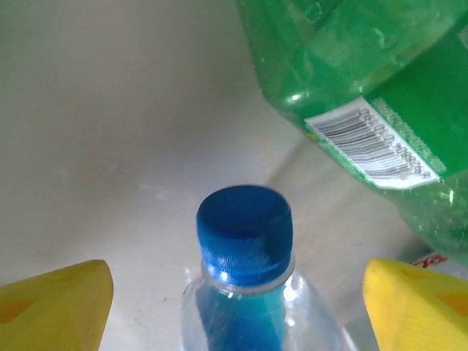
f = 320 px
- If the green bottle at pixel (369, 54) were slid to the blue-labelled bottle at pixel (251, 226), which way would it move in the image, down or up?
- down
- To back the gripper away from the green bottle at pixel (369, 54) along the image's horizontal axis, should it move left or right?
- left
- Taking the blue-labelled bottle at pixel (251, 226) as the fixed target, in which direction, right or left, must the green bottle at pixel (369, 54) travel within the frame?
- left
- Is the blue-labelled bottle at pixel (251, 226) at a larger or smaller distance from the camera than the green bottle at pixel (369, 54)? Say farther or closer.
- farther
